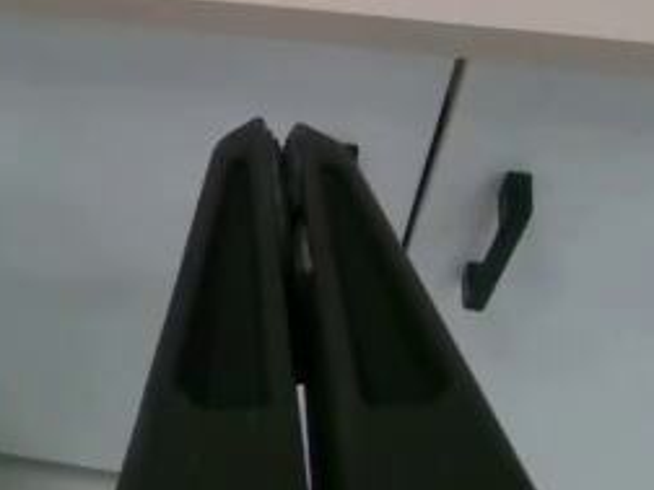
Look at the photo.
How far off is the spot at (x=3, y=390) from the spot at (x=502, y=369)?
A. 40.0 centimeters B. 19.3 centimeters
-> A. 40.0 centimeters
Estimate the distance from the camera to the spot at (x=489, y=19).
A. 45.4 centimeters B. 30.6 centimeters C. 67.4 centimeters
-> B. 30.6 centimeters
Calculate the distance from the spot at (x=567, y=1) to the spot at (x=102, y=442).
A. 60.1 centimeters B. 84.4 centimeters
-> A. 60.1 centimeters
From where the camera stands, is the spot at (x=634, y=32) or the spot at (x=102, y=442) closer?
A. the spot at (x=634, y=32) B. the spot at (x=102, y=442)
-> A. the spot at (x=634, y=32)
Taking the spot at (x=567, y=1) as the reference, how far behind it is the spot at (x=502, y=369) in depth?
A. 2.3 centimeters B. 5.1 centimeters C. 24.4 centimeters D. 11.1 centimeters
-> C. 24.4 centimeters
The spot at (x=50, y=390) is how far from the camera?
A. 67.5 centimeters B. 96.9 centimeters
-> A. 67.5 centimeters
Camera-to-spot at (x=3, y=390) range?
A. 204.5 centimeters B. 352.3 centimeters C. 68.9 centimeters D. 118.7 centimeters
-> C. 68.9 centimeters
